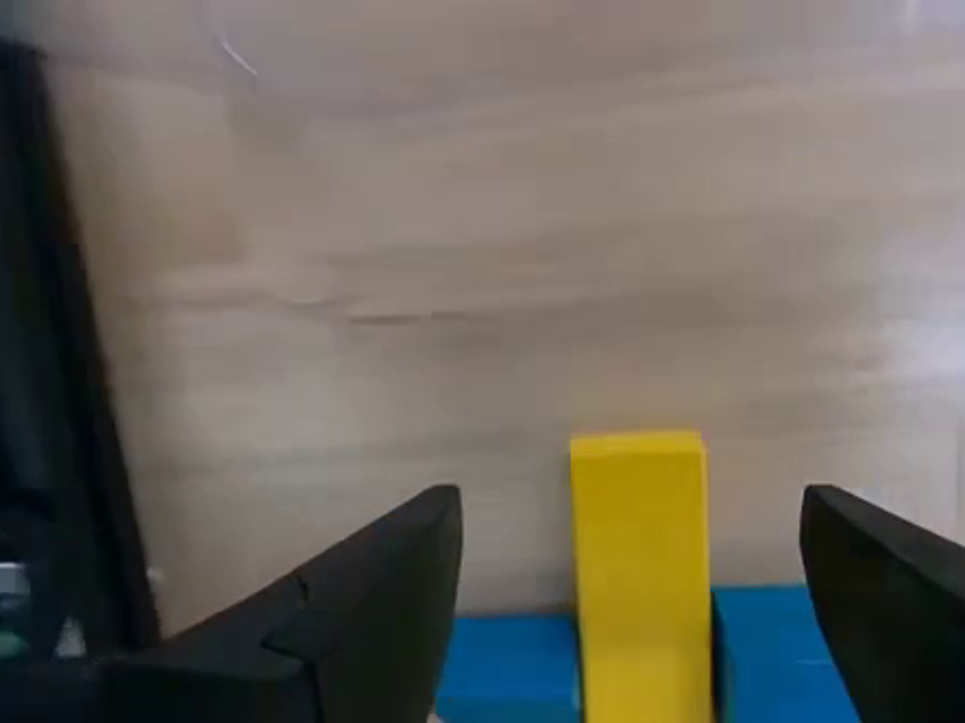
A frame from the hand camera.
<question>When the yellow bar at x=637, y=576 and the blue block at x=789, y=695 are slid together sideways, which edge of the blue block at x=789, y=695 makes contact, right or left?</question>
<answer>left</answer>
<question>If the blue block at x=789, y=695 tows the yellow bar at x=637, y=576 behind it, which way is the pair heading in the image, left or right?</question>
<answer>right</answer>
